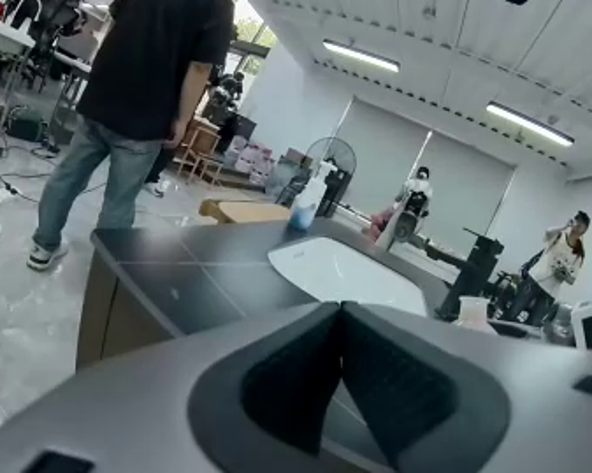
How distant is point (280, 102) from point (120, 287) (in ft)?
16.909

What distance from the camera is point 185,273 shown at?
0.904 feet

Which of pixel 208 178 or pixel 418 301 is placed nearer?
pixel 418 301

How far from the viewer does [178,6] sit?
26.18 inches

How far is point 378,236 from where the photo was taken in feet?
13.037

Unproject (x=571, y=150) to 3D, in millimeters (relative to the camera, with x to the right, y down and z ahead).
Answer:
(4045, -1043, 2538)

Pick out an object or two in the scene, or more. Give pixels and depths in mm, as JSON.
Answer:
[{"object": "counter", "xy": [206, 276], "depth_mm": 289}]

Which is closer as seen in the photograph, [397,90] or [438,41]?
[438,41]

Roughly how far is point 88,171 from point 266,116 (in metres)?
4.463

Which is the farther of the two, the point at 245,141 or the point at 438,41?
the point at 245,141

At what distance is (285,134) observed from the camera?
471.8cm

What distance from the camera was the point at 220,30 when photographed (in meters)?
0.755

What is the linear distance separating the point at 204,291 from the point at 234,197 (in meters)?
3.396

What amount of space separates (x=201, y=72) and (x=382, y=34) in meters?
2.875

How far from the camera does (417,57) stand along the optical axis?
2.427 meters

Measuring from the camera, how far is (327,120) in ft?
14.180

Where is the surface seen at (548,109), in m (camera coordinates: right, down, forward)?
(2.779, -1.256, 1.906)

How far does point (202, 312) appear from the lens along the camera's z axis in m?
0.237
